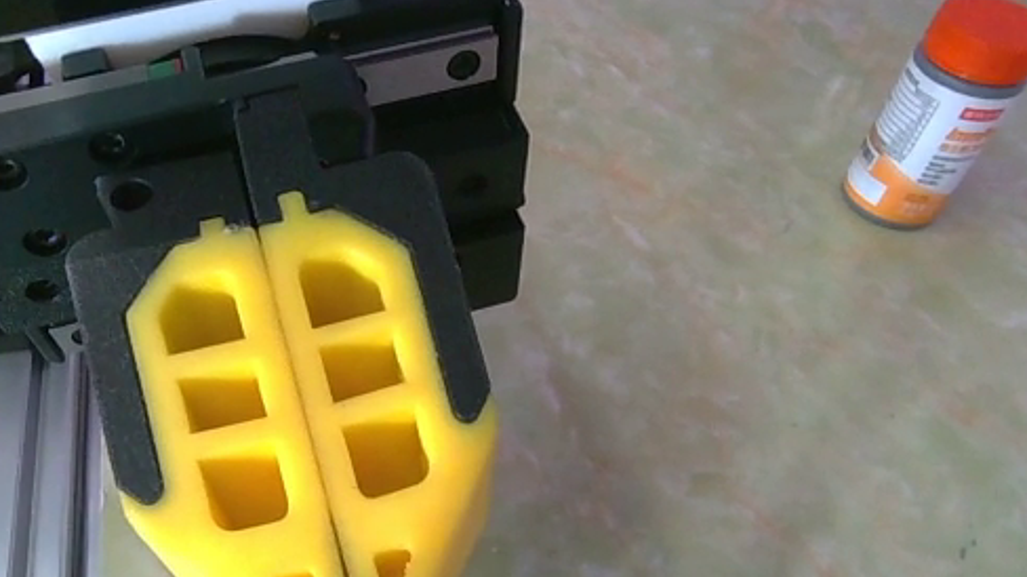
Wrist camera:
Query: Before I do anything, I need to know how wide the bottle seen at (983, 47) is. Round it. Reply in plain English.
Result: Maybe 5 cm.
